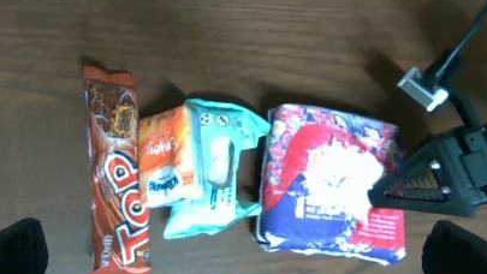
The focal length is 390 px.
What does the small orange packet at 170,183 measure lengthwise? 7.3 cm
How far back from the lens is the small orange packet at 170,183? 30.4 cm
